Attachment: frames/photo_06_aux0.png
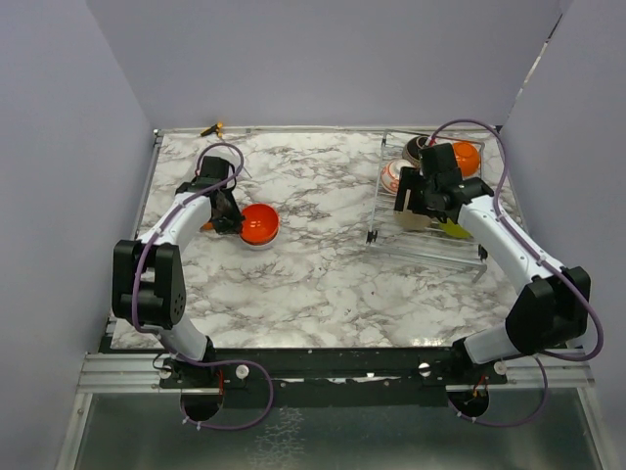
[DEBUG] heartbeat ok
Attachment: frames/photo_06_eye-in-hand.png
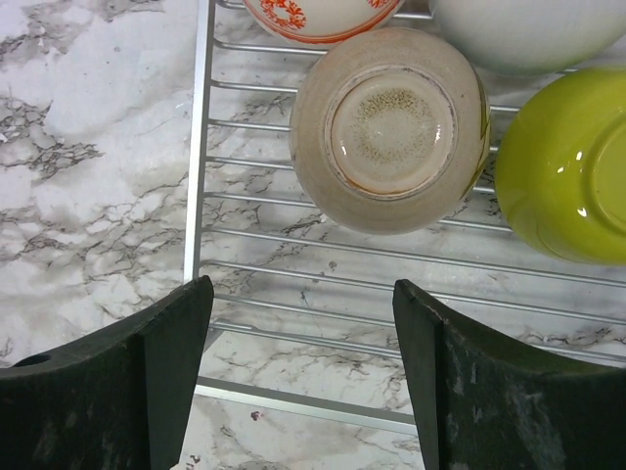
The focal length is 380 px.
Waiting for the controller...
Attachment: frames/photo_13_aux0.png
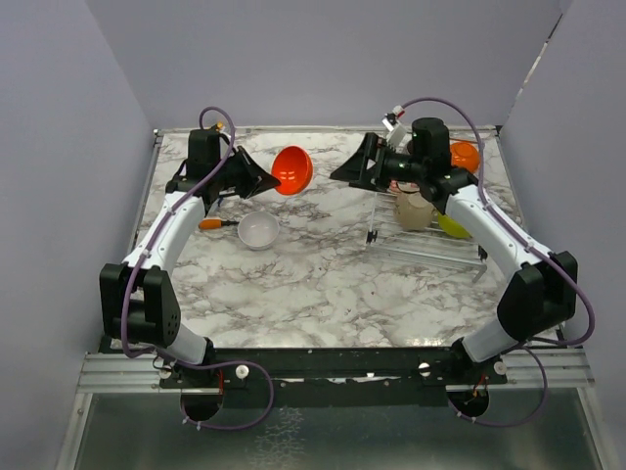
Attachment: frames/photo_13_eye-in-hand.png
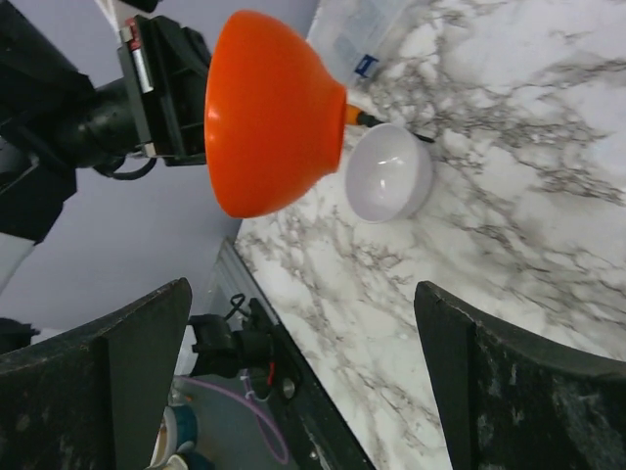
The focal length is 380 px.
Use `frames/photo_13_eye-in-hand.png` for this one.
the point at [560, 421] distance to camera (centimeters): 5.9
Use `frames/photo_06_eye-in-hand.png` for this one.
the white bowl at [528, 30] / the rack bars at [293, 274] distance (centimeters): 21.3
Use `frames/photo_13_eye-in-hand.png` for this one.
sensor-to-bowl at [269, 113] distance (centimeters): 17.3
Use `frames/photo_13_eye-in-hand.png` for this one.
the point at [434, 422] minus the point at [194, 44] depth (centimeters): 11.7
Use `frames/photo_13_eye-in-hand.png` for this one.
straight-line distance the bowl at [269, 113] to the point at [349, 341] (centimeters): 39.5
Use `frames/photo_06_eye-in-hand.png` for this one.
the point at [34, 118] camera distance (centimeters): 31.2
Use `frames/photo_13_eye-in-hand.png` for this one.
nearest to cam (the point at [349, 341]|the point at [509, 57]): point at [509, 57]
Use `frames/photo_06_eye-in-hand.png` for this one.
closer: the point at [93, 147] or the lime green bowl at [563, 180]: lime green bowl at [563, 180]
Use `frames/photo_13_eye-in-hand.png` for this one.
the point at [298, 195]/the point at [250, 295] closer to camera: point at [298, 195]
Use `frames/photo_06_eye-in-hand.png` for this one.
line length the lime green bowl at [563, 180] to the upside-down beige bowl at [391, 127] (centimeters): 8.8
